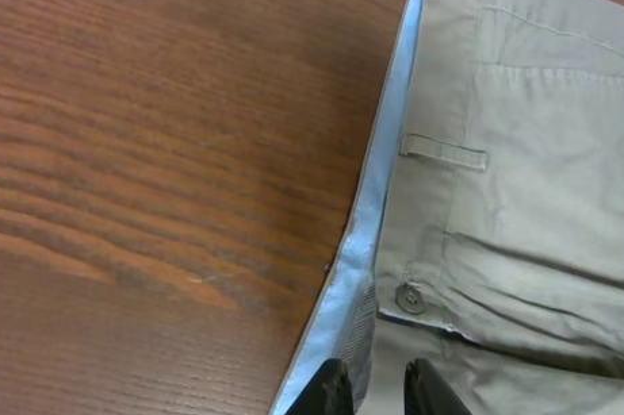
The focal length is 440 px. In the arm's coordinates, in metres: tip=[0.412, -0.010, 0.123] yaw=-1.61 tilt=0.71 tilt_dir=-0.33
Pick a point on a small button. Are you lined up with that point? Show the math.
Small button: pixel (409, 299)
Spot straight below the gripper: (312, 348)
Offset right in the image: about 0.051 m
Offset up in the image: about 0.026 m
Image right, in the arm's axes = (cos(yaw), sin(yaw)) = (cos(-1.61), sin(-1.61)) = (-0.039, -0.999)
Image up, in the arm's axes = (-sin(yaw), cos(yaw)) = (0.999, -0.039)
Move = offset right * image right + offset up * image up = 0.051 * (-0.039, -0.999) + 0.026 * (0.999, -0.039) = (0.024, -0.052) m
Target = tip + move = (0.412, -0.010) + (0.024, -0.052) = (0.436, -0.062) m
Length of the move = sqrt(0.024^2 + (-0.052)^2) = 0.057 m
Lined up (within 0.02 m)? 0.057 >= 0.02, so no
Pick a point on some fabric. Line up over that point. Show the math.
Fabric: pixel (593, 243)
Spot straight below the gripper: (312, 348)
Offset right in the image: about 0.169 m
Offset up in the image: about 0.062 m
Image right, in the arm's axes = (cos(yaw), sin(yaw)) = (cos(-1.61), sin(-1.61)) = (-0.039, -0.999)
Image up, in the arm's axes = (-sin(yaw), cos(yaw)) = (0.999, -0.039)
Move = offset right * image right + offset up * image up = 0.169 * (-0.039, -0.999) + 0.062 * (0.999, -0.039) = (0.055, -0.171) m
Target = tip + move = (0.412, -0.010) + (0.055, -0.171) = (0.467, -0.181) m
Length of the move = sqrt(0.055^2 + (-0.171)^2) = 0.180 m
Lined up to begin with (within 0.02 m)? 0.180 >= 0.02, so no
